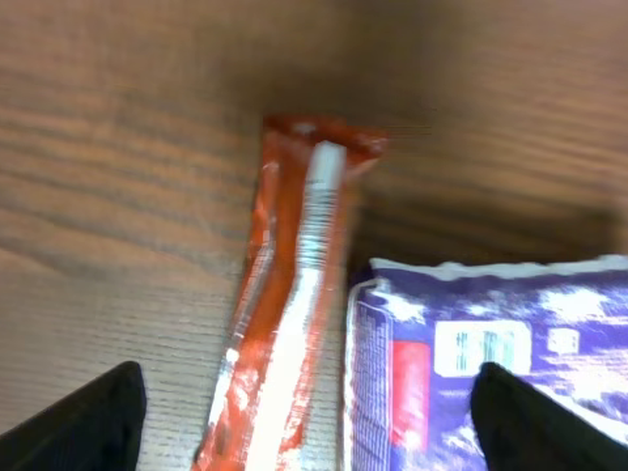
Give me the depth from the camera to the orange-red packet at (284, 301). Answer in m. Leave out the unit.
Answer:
0.171
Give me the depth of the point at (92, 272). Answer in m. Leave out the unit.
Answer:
0.191
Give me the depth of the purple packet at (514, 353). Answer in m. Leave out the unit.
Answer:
0.152
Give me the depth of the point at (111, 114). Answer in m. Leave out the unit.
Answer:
0.189
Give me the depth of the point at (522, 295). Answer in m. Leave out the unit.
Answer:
0.156
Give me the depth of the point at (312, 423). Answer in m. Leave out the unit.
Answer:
0.205
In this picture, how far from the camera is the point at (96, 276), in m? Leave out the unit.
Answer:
0.191
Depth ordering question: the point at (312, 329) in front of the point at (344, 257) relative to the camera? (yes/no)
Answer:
yes
